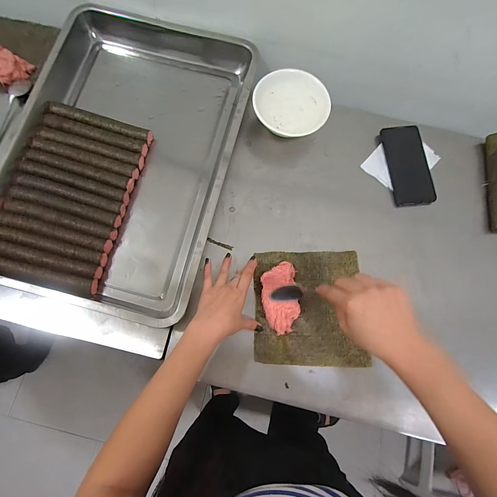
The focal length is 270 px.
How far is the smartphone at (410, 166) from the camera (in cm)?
53.5
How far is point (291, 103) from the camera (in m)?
0.510
